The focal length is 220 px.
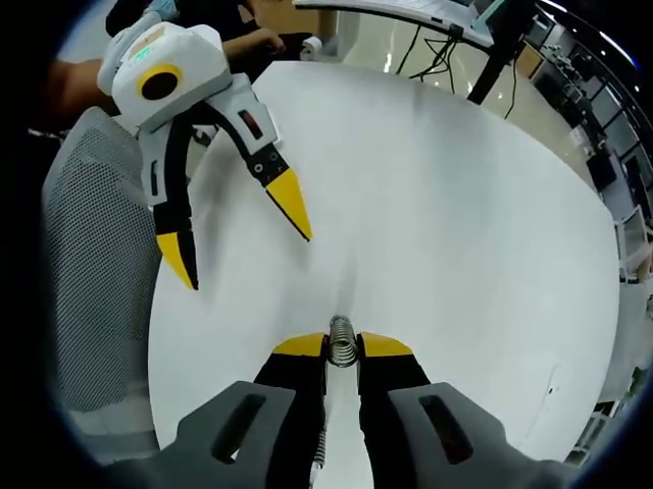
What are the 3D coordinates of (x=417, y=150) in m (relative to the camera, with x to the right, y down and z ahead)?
(0.099, -0.109, 0.228)

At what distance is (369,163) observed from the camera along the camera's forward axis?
0.219 m

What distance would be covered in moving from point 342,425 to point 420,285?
0.153 m

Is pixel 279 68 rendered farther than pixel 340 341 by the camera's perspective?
Yes

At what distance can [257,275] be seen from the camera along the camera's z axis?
18.4 cm

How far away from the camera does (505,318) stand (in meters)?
0.175

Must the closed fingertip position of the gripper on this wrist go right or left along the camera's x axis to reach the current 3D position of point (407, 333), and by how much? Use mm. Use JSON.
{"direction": "right", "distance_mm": 61}

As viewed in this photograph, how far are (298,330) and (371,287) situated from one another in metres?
0.074

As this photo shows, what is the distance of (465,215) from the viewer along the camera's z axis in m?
0.207

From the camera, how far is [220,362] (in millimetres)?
159

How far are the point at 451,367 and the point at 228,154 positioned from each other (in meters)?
0.337

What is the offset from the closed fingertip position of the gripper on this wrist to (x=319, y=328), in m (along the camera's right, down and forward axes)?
(-0.017, 0.012, 0.047)

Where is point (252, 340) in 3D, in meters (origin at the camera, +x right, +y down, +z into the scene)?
(-0.073, 0.088, 0.167)

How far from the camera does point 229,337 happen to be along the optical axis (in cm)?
16.7

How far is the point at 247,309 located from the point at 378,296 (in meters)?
0.116

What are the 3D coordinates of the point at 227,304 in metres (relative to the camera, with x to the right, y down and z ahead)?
(-0.099, 0.057, 0.176)

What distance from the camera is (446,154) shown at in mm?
229

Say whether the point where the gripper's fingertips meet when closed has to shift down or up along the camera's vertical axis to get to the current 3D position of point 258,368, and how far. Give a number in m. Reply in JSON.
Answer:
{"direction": "down", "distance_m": 0.051}

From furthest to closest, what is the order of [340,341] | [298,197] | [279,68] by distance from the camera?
[279,68]
[298,197]
[340,341]

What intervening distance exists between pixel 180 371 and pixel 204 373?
3.5 cm

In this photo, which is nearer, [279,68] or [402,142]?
[402,142]

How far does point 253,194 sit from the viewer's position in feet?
0.676

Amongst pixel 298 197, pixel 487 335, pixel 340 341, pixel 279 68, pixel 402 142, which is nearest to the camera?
pixel 340 341

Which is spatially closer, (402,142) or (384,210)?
(384,210)

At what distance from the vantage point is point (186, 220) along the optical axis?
14.2 cm

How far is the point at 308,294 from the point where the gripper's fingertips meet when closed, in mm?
63

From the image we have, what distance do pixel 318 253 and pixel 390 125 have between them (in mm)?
183
